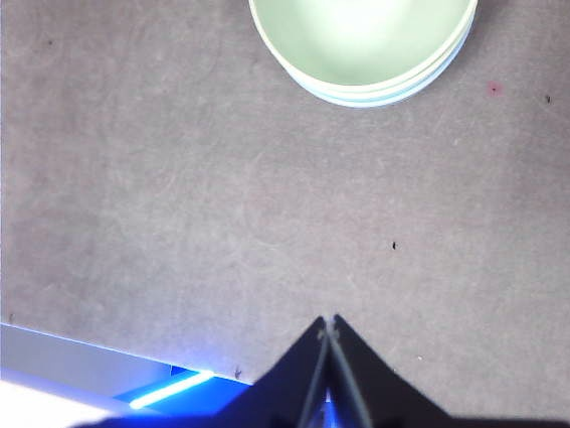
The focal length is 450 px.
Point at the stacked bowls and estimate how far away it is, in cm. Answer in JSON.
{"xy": [364, 45], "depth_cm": 33.7}
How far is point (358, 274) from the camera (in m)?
0.351
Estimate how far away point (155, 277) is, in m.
0.383
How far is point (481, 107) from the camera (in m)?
0.331
